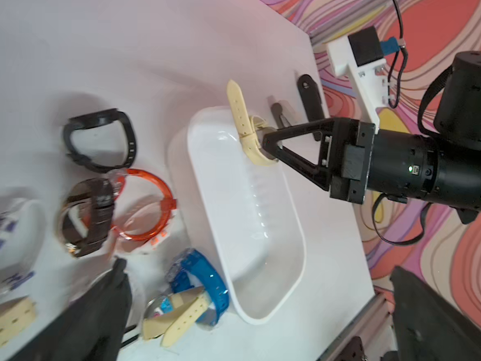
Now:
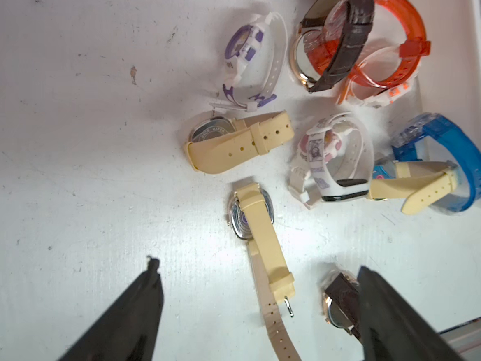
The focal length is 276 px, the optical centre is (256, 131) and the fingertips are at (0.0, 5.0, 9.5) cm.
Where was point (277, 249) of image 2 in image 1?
out of view
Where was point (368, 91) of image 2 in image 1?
[133, 244]
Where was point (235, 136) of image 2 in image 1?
out of view
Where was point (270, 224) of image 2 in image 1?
out of view
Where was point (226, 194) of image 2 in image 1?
out of view
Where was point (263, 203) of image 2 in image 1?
out of view
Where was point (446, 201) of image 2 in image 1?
[207, 317]
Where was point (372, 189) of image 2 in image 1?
[145, 329]
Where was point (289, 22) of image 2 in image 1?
[55, 199]
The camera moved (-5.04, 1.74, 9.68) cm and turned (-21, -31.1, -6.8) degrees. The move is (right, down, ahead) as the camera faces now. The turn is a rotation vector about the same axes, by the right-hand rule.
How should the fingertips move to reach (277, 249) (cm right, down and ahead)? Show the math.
Match in image 1: out of view, so can't triangulate
Depth by eye ≈ 18.4 cm
Right of the camera ≈ 1.4 cm
Down from the camera ≈ 7.4 cm
From the fingertips = (right, down, depth) - fingertips = (1.4, 7.4, 18.4) - (0.0, 5.0, 9.5) = (1.4, 2.4, 8.9) cm
Would closing now pinch that exact spot? no
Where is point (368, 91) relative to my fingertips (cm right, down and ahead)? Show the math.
Match in image 1: (133, 244)
Lens distortion: small
Corrected for the turn = (133, 244) rotated by (21, 31.1, 6.8) degrees = (289, 126)
Disparity in x = 289 - 368 = -79 px
Pixels from centre = 289 - 256 = 33 px
Depth = (focal length × move right - pixels from centre × move ahead) / disparity = (276 × (-5.04) - 33 × 9.68) / (-79) = (-1391.04 - 319.44) / (-79) = -1710.48 / (-79) = 21.7 cm
Right of the camera ≈ 8.7 cm
Down from the camera ≈ -2.9 cm
From the fingertips = (right, down, depth) - fingertips = (8.7, -2.9, 21.7) - (0.0, 5.0, 9.5) = (8.7, -7.9, 12.2) cm
Would closing now pinch that exact spot? no
